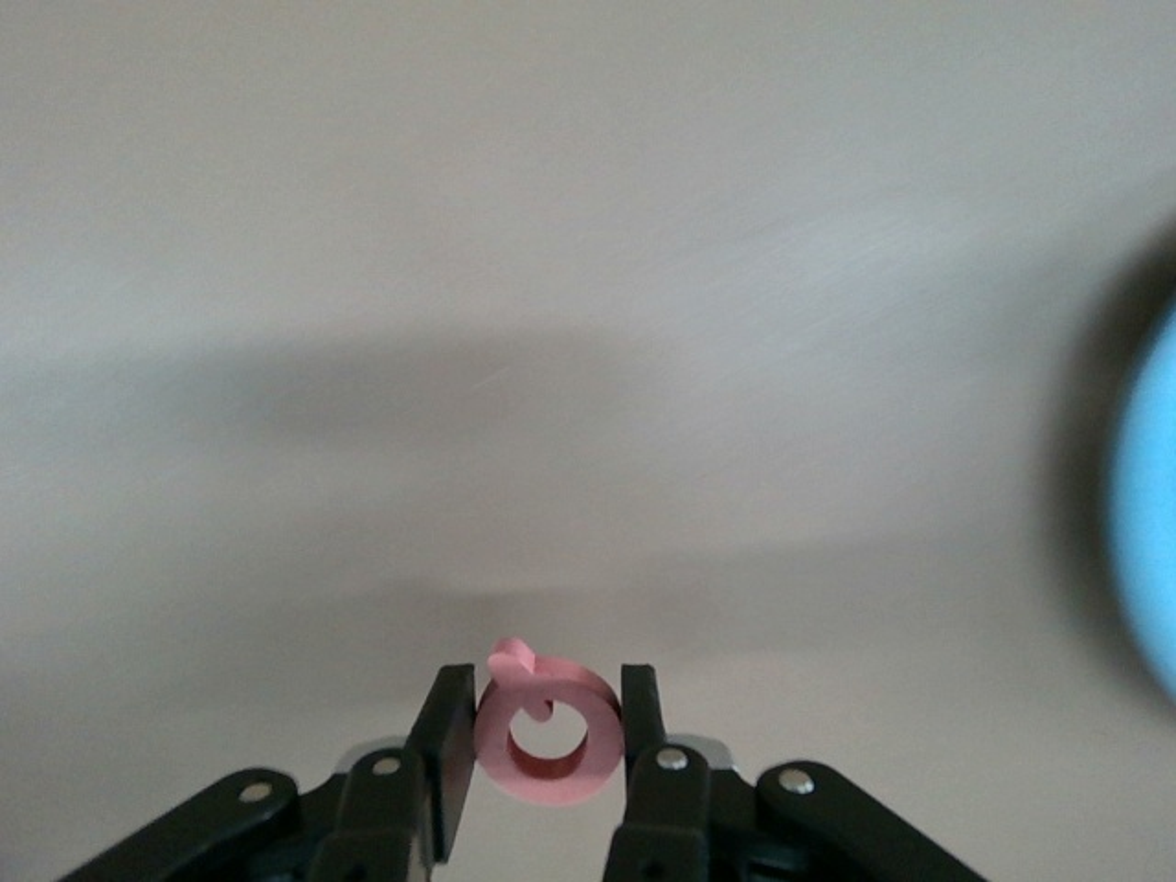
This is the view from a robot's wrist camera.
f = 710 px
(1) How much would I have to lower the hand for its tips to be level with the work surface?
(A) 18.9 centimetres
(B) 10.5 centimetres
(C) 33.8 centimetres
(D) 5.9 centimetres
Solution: D
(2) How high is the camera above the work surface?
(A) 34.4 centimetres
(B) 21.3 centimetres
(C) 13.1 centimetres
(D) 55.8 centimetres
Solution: B
